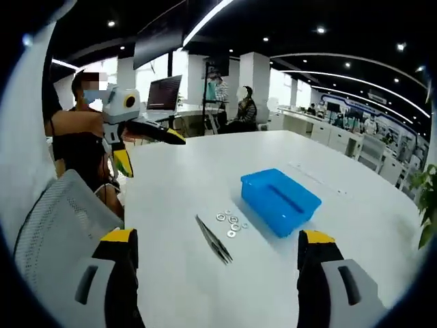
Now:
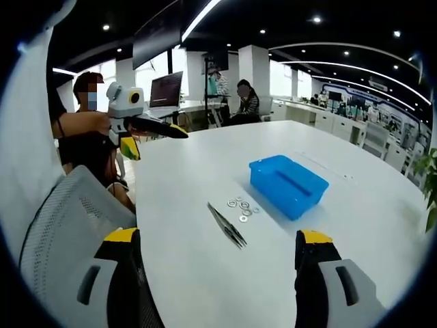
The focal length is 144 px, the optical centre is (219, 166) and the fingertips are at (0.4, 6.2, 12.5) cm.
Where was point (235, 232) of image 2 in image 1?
[222, 247]
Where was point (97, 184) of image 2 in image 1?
[87, 189]
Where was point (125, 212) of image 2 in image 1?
[114, 217]
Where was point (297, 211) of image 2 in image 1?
[286, 228]
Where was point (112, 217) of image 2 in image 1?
[101, 222]
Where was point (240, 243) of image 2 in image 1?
[226, 259]
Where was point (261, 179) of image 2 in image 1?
[253, 193]
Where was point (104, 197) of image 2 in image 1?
[92, 203]
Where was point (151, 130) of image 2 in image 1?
[146, 135]
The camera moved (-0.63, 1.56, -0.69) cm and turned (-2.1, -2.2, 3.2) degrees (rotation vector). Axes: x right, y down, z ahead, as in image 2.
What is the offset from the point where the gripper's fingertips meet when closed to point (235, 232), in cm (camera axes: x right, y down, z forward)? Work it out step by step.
Match in image 1: (222, 247)
Lens distortion: too large to triangulate
Depth ~ 23.1 cm
Right of the camera ~ 2.8 cm
Down from the camera ~ 11.4 cm
From the fingertips = (right, down, depth) - fingertips = (2.8, 11.4, 23.1) - (0.4, 6.2, 12.5) = (2.4, 5.2, 10.6) cm
Would closing now pinch that exact spot? no
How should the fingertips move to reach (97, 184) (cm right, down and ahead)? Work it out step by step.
Match in image 1: (87, 189)
Lens distortion: too large to triangulate
Depth ~ 19.2 cm
Right of the camera ~ -22.1 cm
Down from the camera ~ 3.3 cm
From the fingertips = (right, down, depth) - fingertips = (-22.1, 3.3, 19.2) - (0.4, 6.2, 12.5) = (-22.5, -2.9, 6.7) cm
Would closing now pinch that exact spot? no
